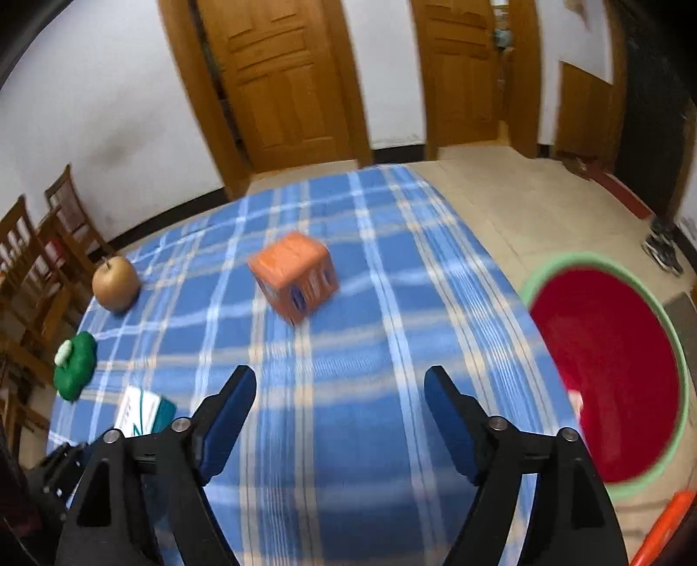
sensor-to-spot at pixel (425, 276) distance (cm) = 20.9
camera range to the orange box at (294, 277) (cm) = 17.7
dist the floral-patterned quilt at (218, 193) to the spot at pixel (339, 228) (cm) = Floral-patterned quilt not visible.
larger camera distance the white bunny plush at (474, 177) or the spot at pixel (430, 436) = White bunny plush not found.
